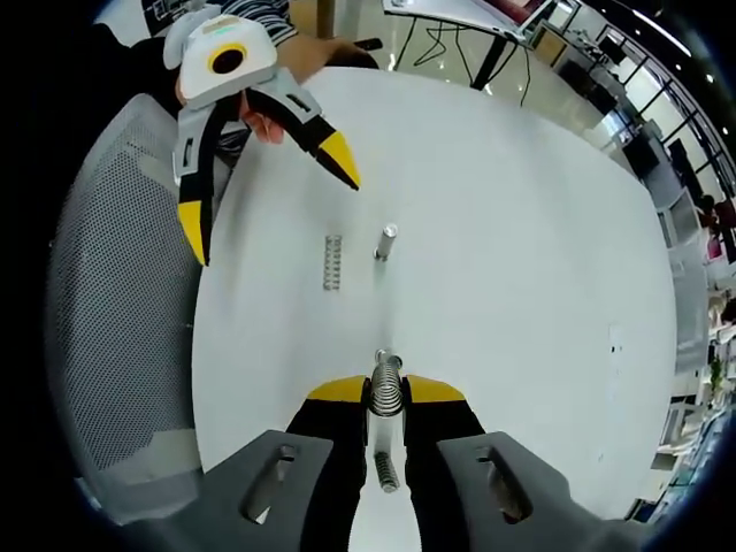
Operator: Can you tell me which is farther away, pixel (419, 151) or the held spring at (390, 385)?
Robot: Pixel (419, 151).
Operator: between pixel (250, 347) and pixel (435, 154) which is further from camera
Robot: Pixel (435, 154).
Operator: From the camera's point of view, is pixel (327, 389) or pixel (349, 286) farther away?
Robot: Pixel (349, 286).
Operator: Tell me how far into the scene pixel (320, 304) sits, measured from the camera. Round it.
Robot: 22 centimetres.
